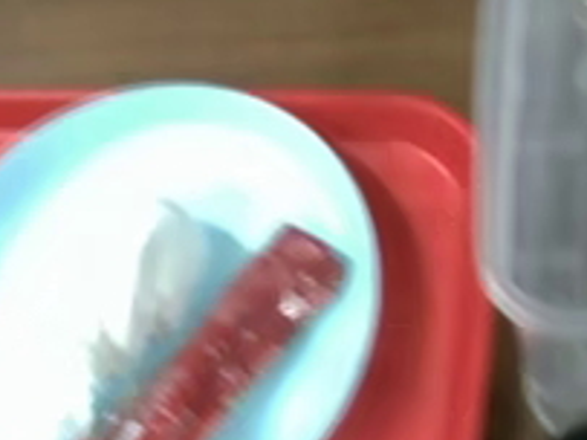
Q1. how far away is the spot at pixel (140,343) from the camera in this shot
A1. 33.7 cm.

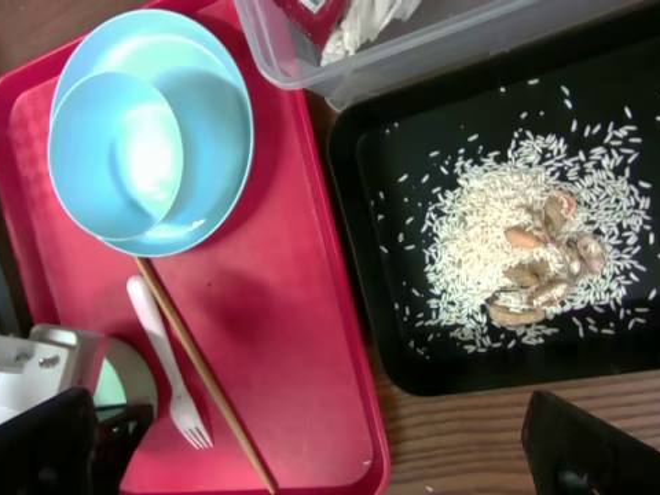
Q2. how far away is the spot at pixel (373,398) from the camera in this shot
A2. 31.6 cm.

